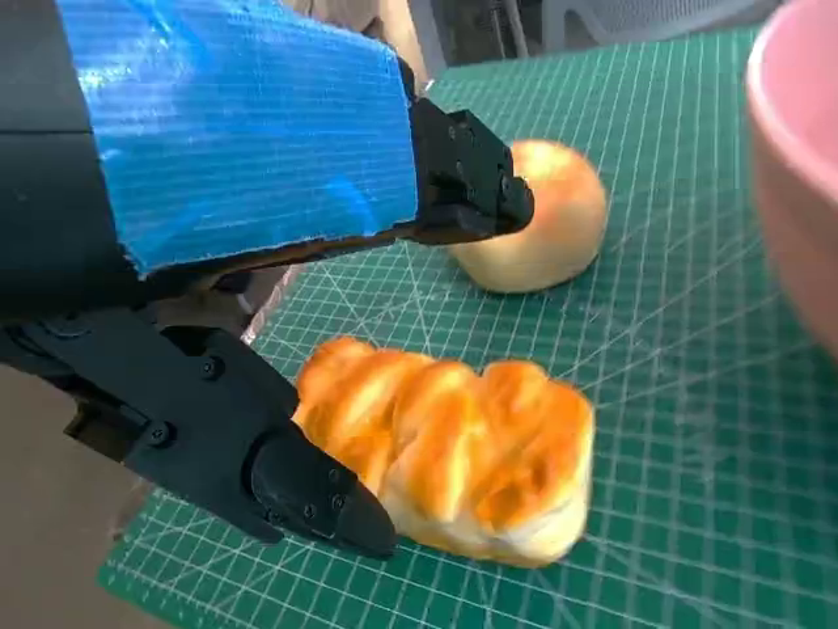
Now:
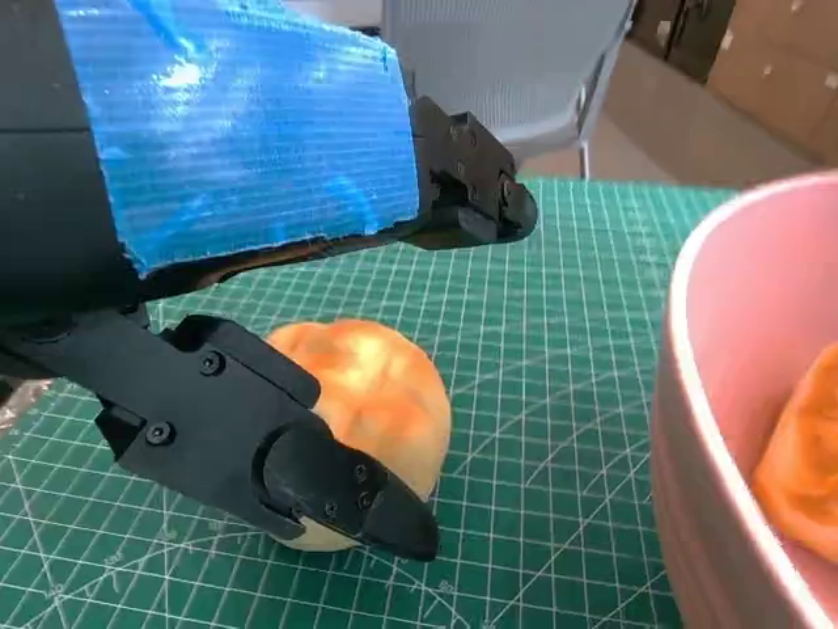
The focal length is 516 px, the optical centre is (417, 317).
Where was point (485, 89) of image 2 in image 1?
out of view
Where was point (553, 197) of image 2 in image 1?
[707, 47]
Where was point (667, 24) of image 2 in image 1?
out of view
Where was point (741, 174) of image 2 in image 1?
out of view
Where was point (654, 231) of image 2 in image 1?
hidden
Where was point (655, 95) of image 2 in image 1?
out of view
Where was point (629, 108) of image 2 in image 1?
out of view
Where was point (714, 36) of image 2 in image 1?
out of view
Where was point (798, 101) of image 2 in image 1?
out of view
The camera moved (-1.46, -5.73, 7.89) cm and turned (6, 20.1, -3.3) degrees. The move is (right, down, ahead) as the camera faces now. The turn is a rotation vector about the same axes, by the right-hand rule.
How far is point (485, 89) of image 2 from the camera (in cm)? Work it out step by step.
In image 1: out of view, so can't triangulate
Depth by eye: about 86.9 cm
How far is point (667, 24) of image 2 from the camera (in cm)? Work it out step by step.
In image 1: out of view, so can't triangulate
Depth by eye: about 258.2 cm
